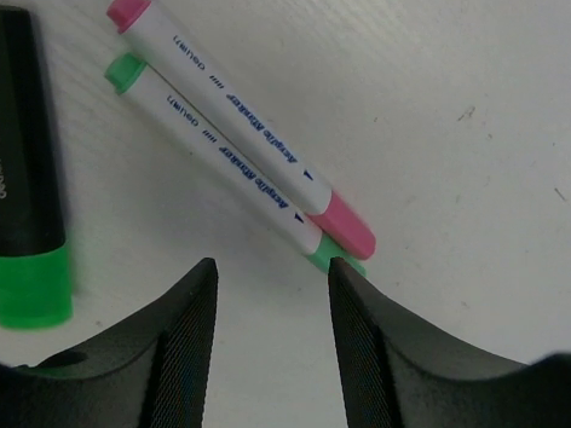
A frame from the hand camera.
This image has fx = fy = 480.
In this photo, of the surface at [163, 87] and the surface at [191, 226], the more distant one is the surface at [191, 226].
In this photo, of the surface at [281, 207] and the surface at [12, 93], the more distant one is the surface at [281, 207].
In this photo, of the surface at [275, 366] and the surface at [265, 258], the more distant one is the surface at [275, 366].
Taking depth into account, the surface at [12, 93] and the surface at [483, 224] are 7in apart.
The picture puts the surface at [483, 224] at a depth of 8in.
